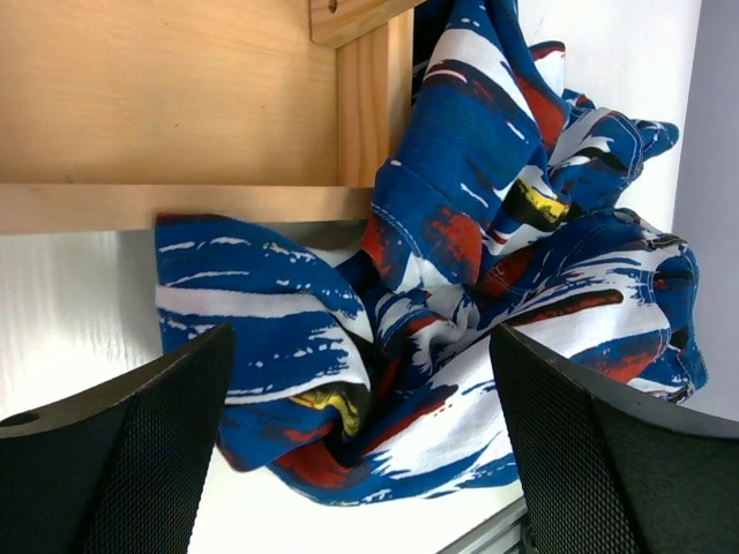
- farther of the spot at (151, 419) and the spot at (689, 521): the spot at (151, 419)
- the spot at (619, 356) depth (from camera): 267 millimetres
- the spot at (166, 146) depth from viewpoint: 210 millimetres
